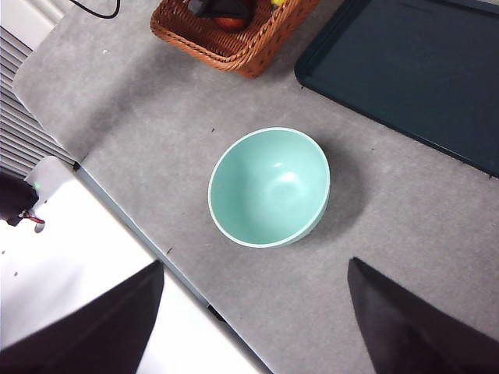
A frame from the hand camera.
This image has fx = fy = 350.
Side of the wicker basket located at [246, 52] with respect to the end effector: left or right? left
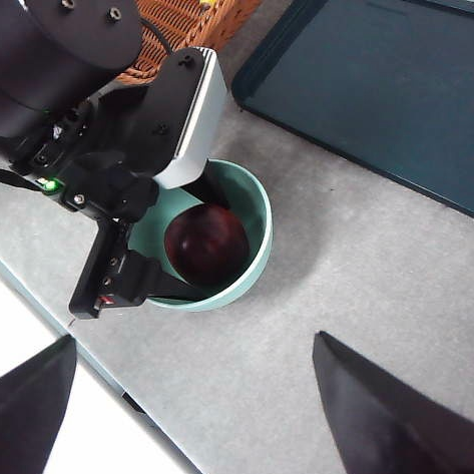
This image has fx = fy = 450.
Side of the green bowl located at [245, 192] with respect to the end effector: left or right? right
